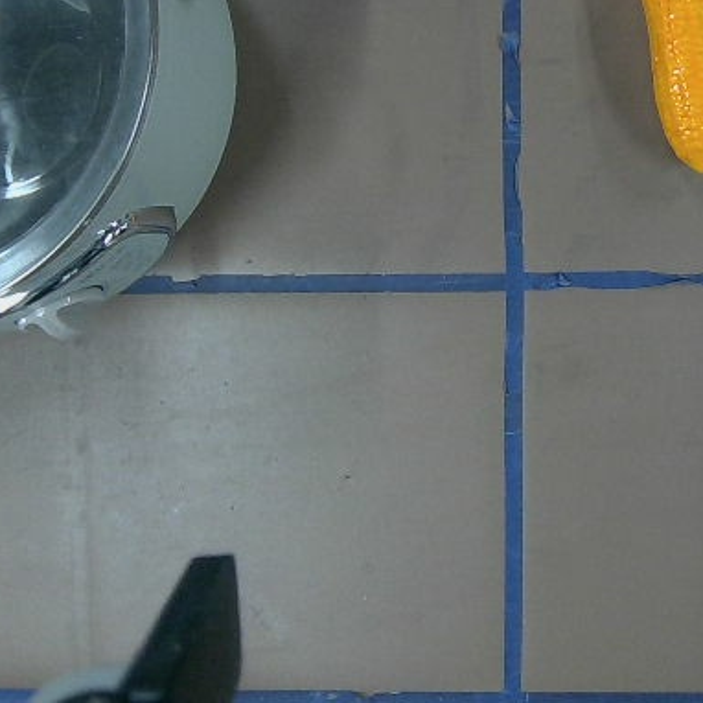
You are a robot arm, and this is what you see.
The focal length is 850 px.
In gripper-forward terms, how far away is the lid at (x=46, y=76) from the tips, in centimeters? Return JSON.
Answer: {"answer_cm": 20.9}
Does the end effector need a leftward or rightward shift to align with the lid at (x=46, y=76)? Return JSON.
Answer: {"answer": "left"}
